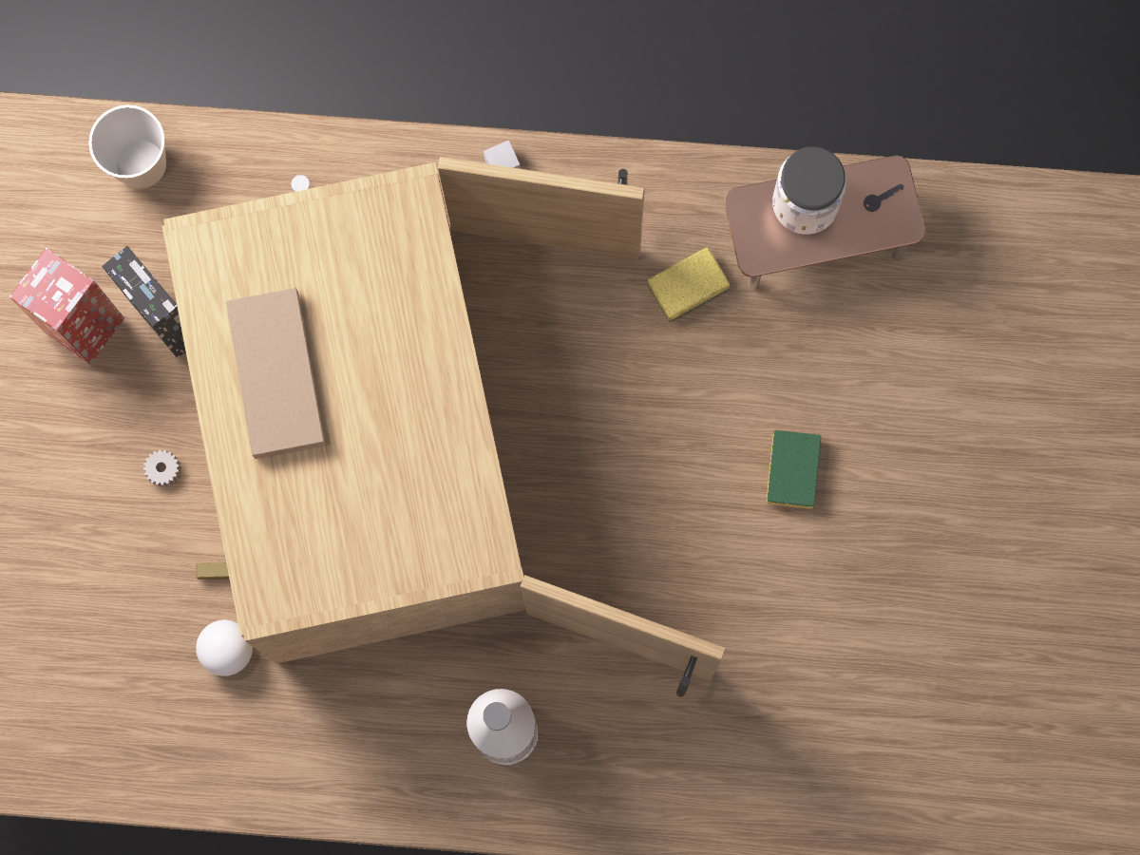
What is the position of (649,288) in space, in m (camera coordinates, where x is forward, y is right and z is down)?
(3.161, 0.098, -0.172)

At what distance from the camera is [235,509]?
283.2 centimetres

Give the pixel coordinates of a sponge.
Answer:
[793,469]

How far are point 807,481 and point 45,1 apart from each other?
5.336 ft

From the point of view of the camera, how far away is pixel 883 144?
396.9 centimetres

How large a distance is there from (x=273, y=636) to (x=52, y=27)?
1.547 meters

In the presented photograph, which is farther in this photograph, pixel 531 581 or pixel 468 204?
pixel 468 204

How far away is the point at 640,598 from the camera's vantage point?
121.82 inches

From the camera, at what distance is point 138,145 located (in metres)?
3.198

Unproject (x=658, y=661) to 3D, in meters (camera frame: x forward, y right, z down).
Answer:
(3.072, 0.107, 0.281)

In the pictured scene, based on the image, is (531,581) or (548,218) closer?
(531,581)

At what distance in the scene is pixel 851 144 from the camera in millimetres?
3970

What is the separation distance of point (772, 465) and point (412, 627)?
47.7 cm

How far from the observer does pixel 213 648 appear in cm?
302.3

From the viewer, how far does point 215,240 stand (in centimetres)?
288.7

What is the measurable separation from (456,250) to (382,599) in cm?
55.0

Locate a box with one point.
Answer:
(275, 373)

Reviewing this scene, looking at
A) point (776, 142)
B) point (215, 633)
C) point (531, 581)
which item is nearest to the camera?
point (531, 581)

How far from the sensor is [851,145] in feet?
13.024
